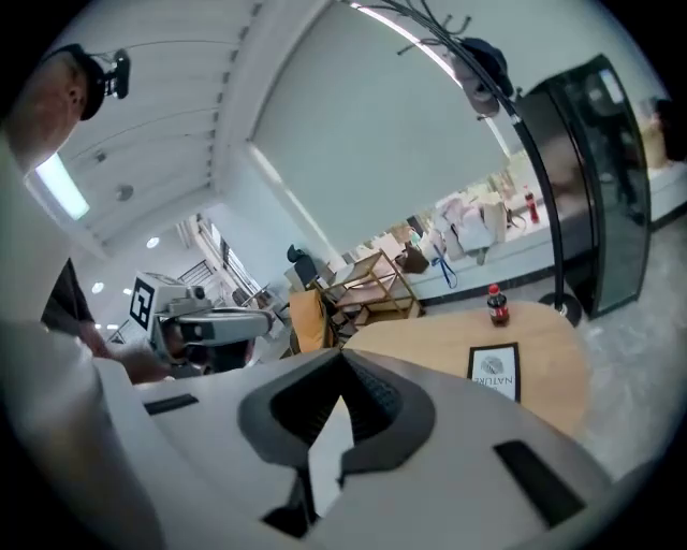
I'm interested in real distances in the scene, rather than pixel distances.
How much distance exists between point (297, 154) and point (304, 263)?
113.5 cm

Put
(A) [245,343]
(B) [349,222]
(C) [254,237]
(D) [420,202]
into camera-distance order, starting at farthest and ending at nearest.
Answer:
(C) [254,237]
(B) [349,222]
(D) [420,202]
(A) [245,343]

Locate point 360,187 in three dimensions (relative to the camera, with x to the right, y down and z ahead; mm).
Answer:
(136, -725, 1284)

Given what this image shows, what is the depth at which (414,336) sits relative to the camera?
646mm

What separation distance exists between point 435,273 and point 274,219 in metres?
1.779

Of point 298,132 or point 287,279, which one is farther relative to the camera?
point 287,279

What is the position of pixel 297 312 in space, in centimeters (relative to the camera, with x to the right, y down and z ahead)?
(-35.0, 29.9, 118.3)

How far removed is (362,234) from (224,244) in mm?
4621

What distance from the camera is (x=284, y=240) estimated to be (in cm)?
191.2

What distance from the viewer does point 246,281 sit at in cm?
499.3

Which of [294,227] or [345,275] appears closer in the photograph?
[345,275]

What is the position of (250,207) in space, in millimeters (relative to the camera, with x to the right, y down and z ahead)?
(-1250, -866, 1911)

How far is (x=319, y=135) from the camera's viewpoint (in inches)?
45.25

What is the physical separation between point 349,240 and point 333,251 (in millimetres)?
275

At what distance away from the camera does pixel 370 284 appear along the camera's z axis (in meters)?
1.526

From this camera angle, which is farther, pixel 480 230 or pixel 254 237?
pixel 254 237

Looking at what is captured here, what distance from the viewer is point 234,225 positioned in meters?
2.426

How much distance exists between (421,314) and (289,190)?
188.1 centimetres

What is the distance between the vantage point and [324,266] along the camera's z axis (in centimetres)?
167.1

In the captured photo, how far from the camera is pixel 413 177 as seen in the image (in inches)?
40.24

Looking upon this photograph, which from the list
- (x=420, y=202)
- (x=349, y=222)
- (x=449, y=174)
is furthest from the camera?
(x=349, y=222)

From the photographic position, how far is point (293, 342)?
1281 mm

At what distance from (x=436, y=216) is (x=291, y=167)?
1.477 metres
